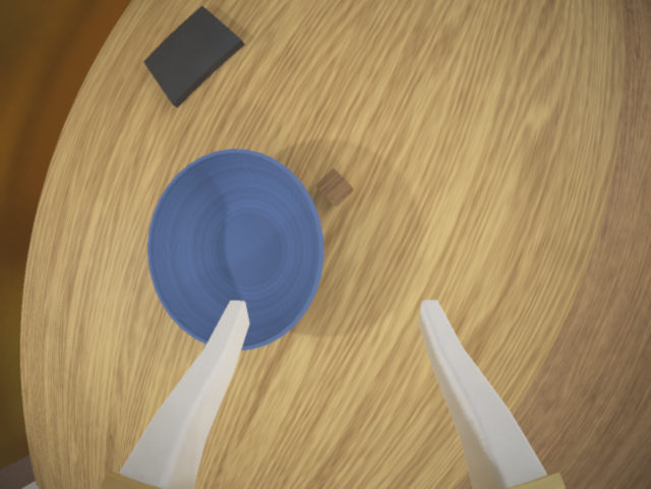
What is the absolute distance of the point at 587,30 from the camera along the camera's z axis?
0.636 feet

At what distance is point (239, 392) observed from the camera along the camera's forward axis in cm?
25.9

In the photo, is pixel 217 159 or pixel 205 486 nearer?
pixel 217 159

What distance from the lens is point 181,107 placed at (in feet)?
0.900

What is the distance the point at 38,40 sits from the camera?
25.8 centimetres

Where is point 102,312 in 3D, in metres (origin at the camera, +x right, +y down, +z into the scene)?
(-0.258, 0.078, 0.294)

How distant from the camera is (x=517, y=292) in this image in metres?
0.216

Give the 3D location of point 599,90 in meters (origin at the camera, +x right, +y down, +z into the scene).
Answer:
(0.265, -0.149, 0.196)

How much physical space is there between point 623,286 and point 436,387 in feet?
3.599

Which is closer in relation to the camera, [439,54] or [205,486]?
[439,54]

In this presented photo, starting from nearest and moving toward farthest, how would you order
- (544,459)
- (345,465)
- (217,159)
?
(217,159)
(345,465)
(544,459)

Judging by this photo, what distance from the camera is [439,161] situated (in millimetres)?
229

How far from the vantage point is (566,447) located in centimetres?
77.4

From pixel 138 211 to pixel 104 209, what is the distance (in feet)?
0.198

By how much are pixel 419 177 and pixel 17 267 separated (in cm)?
67.7

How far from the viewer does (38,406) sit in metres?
0.342

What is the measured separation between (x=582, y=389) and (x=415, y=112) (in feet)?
3.885
